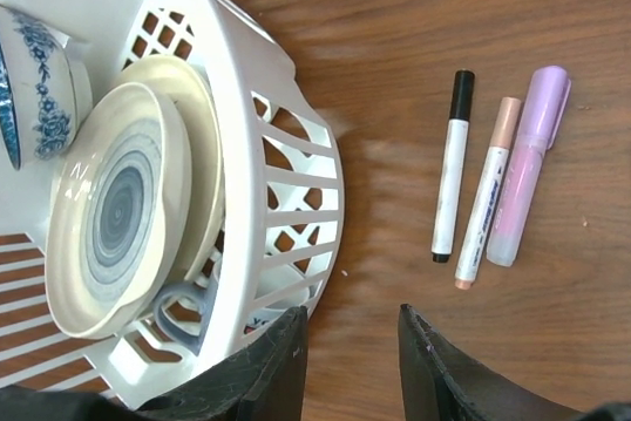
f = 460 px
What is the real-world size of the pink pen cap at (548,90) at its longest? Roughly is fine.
~5 inches.

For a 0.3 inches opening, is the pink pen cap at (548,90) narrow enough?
No.

